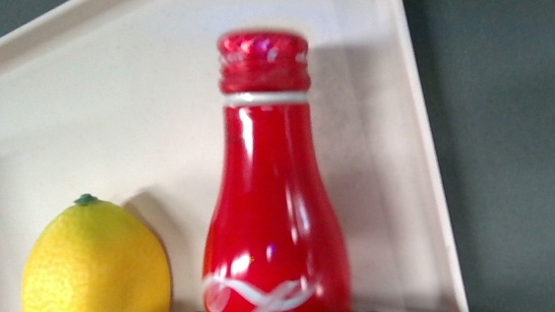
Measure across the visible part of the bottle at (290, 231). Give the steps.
Actual size ≈ 4.4 cm
Edge pixels: (209, 231), (340, 231)
Apparent size = 340 - 209 = 131 px
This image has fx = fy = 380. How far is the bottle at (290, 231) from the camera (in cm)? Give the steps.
Depth = focal length × actual size / apparent size = 380 × 4.4 / 131 = 12.8 cm
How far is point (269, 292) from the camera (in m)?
0.117
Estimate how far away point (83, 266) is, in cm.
14.4
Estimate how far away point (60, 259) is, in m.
0.145
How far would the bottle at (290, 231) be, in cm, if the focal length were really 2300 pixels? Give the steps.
Depth = focal length × actual size / apparent size = 2300 × 4.4 / 131 = 77.3 cm
